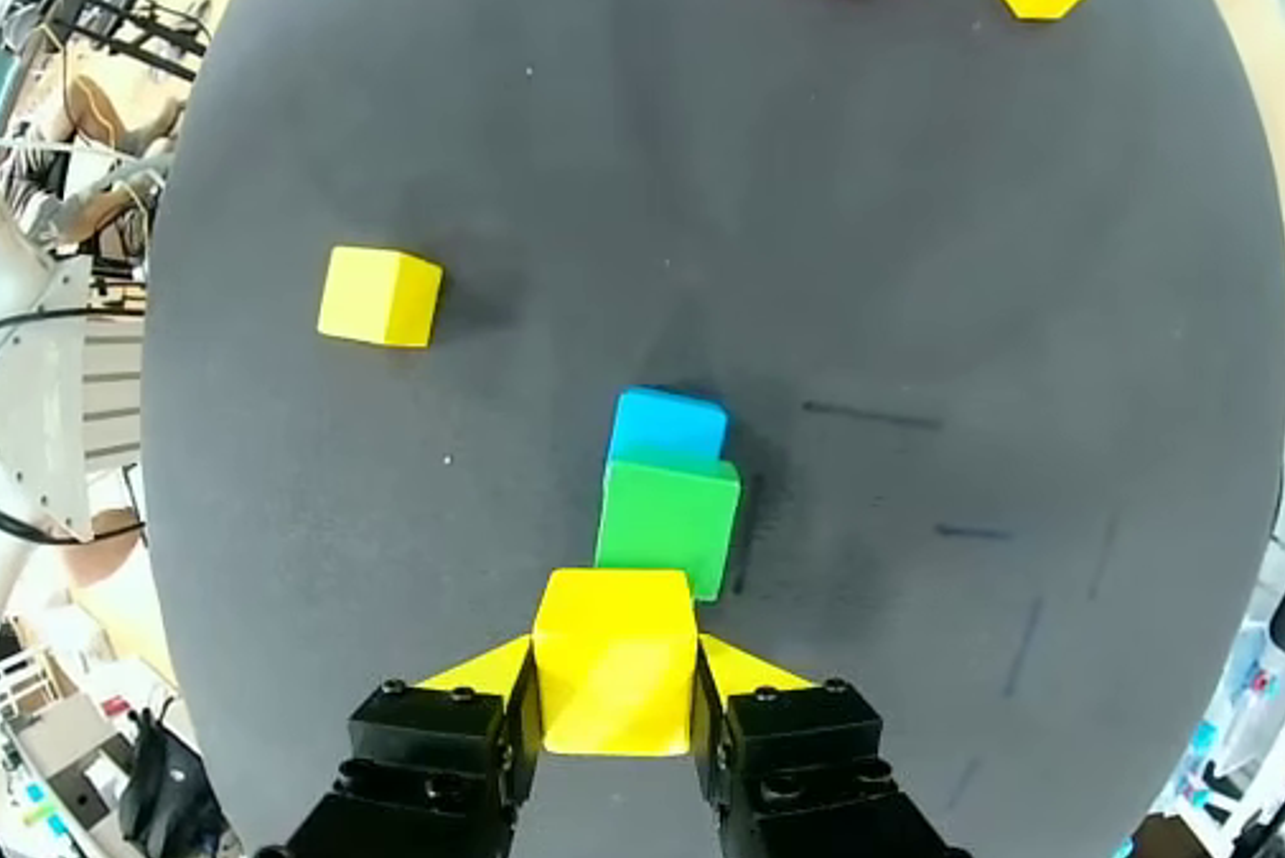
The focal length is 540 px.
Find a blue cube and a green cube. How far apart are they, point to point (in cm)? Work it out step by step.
Blue cube: at (665, 421), depth ≈ 14.8 cm
Green cube: at (665, 502), depth ≈ 12.1 cm
Offset in the image plane ≈ 2.0 cm
Depth offset = 14.8 − 12.1 = 2.7 cm
Straight-line distance = √(offset in the image plane² + depth offset²) = √(2.0² + 2.7²) = 3.4 cm
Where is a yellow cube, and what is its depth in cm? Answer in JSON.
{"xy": [377, 301], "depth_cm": 15.4}
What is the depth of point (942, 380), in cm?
16.2
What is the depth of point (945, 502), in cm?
16.8
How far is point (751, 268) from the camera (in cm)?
16.7
